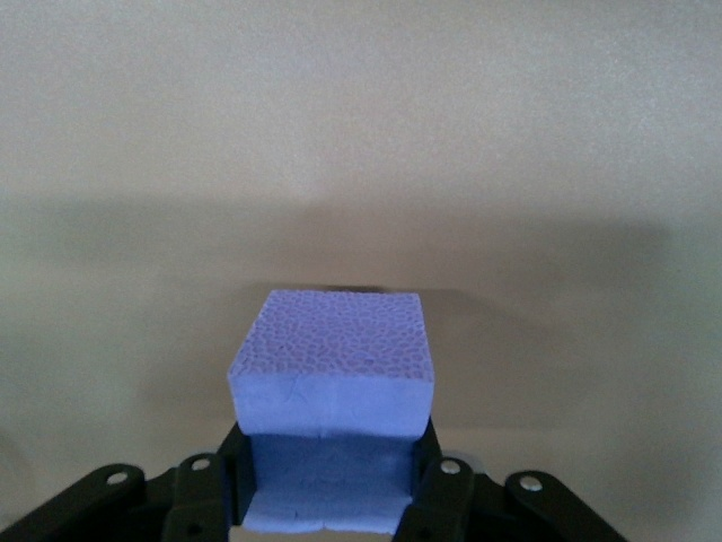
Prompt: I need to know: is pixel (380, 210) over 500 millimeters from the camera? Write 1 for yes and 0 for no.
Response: 0

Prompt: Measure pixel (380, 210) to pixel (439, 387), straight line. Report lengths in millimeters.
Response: Straight line: 100 millimeters.

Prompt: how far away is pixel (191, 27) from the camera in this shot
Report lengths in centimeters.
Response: 17.2 centimeters or so.

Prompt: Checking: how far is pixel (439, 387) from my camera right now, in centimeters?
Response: About 23.2 centimeters.

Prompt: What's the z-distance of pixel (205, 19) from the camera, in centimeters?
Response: 17.0 centimeters.

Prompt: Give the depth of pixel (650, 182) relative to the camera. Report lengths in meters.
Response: Roughly 0.189 meters.

